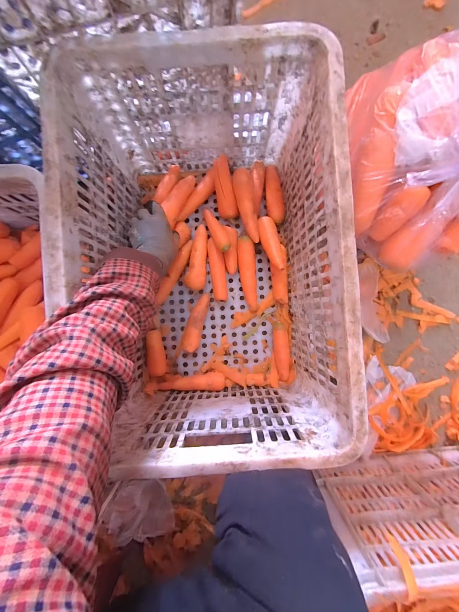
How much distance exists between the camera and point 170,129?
42.3 cm

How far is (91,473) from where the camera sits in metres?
0.18

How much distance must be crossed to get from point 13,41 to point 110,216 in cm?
20.8

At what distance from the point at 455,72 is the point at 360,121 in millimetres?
95

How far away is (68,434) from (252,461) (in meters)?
0.20

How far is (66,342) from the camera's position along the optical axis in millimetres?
224

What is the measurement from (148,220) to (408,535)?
2.113 ft

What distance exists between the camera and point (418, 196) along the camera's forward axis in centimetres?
30.7

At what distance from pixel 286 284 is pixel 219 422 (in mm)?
298

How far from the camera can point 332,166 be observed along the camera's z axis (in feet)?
0.98

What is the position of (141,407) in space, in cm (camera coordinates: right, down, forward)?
(-16.1, 18.6, 45.1)

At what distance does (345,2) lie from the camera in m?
0.57

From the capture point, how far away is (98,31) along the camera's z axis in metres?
0.31

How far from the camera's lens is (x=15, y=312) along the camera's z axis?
0.43 metres

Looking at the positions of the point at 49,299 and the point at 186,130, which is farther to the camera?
the point at 186,130

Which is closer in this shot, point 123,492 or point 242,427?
point 242,427

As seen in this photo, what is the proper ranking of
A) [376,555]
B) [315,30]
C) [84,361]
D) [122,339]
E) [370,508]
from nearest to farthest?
[84,361], [122,339], [315,30], [376,555], [370,508]

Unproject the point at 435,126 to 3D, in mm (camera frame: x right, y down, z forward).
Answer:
(236, -205, 283)

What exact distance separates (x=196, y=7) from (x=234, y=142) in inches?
6.85

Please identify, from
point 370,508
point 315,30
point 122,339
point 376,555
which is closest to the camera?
point 122,339

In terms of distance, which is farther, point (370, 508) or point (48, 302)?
point (370, 508)

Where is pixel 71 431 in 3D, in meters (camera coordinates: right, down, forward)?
(-0.112, 0.089, 0.176)

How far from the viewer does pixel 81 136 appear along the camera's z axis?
13.23 inches
